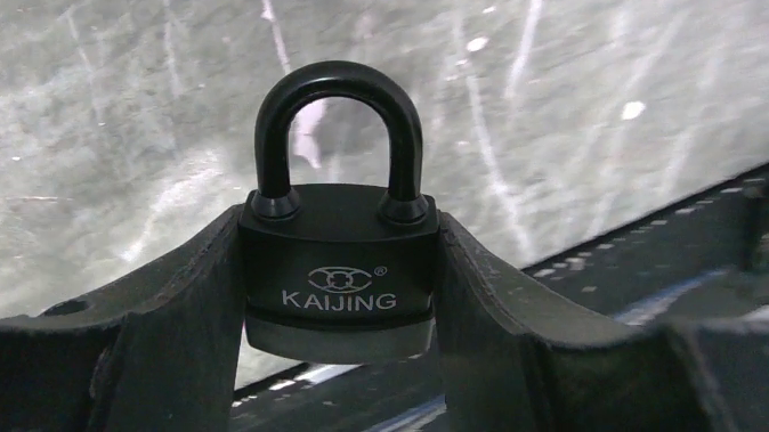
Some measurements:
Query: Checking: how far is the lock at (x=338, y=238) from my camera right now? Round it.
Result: Approximately 5 inches.
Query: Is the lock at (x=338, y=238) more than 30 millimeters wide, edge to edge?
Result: Yes.
